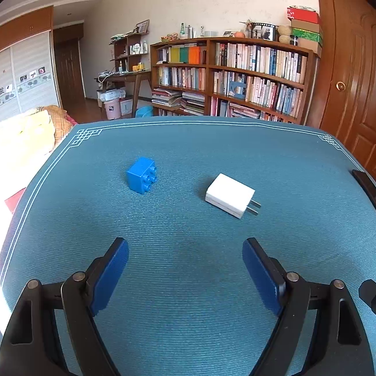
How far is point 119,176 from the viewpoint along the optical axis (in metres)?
0.24

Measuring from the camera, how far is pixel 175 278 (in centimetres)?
14.5

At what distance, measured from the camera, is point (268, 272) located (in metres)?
0.07

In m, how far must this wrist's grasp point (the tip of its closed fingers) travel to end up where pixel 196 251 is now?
0.04

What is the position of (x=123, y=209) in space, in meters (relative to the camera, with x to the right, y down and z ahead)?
(-0.076, 0.025, 0.200)

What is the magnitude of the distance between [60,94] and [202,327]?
4.69 metres

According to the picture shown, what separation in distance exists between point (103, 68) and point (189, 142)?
3.70 meters

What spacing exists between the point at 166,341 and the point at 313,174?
0.33 metres

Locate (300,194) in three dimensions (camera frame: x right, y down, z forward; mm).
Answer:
(166, 9, 226)

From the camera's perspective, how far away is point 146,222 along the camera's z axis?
0.618ft

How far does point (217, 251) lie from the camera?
16.6 cm

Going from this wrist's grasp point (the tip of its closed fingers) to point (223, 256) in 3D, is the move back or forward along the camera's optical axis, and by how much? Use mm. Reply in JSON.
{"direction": "forward", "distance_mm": 33}

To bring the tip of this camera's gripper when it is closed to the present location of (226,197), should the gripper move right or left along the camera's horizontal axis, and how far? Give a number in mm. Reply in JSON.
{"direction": "right", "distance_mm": 45}

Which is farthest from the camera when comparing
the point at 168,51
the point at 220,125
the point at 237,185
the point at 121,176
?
the point at 168,51

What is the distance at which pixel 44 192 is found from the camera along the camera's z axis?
21.3 centimetres

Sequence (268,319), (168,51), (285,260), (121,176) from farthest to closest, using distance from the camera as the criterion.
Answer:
1. (168,51)
2. (121,176)
3. (285,260)
4. (268,319)

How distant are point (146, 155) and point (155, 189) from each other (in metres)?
0.08

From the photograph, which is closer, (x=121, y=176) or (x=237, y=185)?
(x=237, y=185)

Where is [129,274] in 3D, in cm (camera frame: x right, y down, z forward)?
(-5.4, 8.0, 14.5)

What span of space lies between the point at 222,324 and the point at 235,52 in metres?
1.52

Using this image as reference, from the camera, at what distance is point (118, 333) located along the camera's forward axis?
10.2 centimetres

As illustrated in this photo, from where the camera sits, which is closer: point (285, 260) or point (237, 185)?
point (285, 260)

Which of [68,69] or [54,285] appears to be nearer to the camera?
[54,285]

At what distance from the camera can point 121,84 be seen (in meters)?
2.50

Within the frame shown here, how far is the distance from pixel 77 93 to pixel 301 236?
517.6 cm

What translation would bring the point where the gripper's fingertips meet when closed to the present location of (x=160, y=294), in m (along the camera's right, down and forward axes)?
(-0.021, 0.053, 0.005)

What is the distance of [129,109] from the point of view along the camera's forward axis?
2593 millimetres
